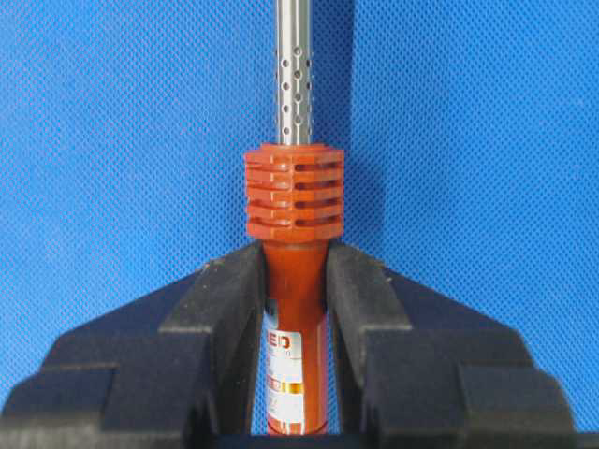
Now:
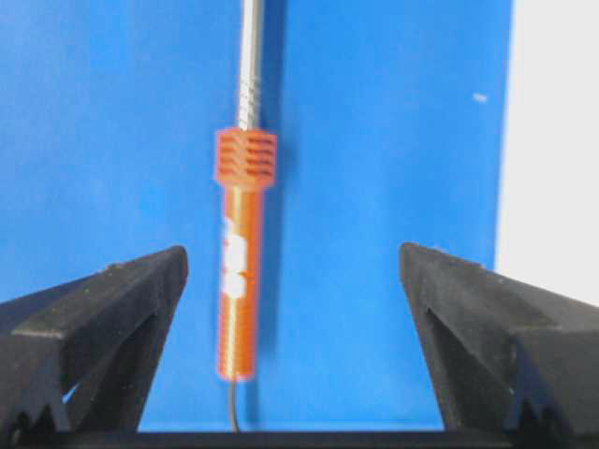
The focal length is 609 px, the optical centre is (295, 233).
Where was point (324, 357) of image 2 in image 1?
out of view
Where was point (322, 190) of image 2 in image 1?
[407, 235]
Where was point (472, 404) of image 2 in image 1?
on the gripper
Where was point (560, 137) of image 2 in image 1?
out of view
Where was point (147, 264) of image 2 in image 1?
on the gripper
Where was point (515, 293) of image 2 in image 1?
on the gripper
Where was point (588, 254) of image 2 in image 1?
out of view
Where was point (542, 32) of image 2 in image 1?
out of view
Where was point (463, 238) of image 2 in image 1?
out of view
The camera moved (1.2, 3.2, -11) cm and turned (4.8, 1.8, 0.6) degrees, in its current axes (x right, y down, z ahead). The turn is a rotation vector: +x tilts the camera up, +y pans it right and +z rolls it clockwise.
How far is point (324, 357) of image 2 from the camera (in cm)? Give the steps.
In image 1: out of view, so can't triangulate
Depth by eye ≈ 26.6 cm
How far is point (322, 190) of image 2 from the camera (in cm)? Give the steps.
In image 1: (407, 235)
Lens distortion: small
Without the rotation = (407, 235) rotated by (-4.8, -1.8, -0.6) degrees = (388, 285)
Parallax in y = 285 - 190 = 95 px
Pixels from centre = 285 - 233 = 52 px
Depth = (focal length × move down - pixels from centre × move ahead) / parallax = (609 × 3.2 - 52 × (-11)) / 95 = (1948.8 - (-572)) / 95 = 2520.8 / 95 = 26.5 cm
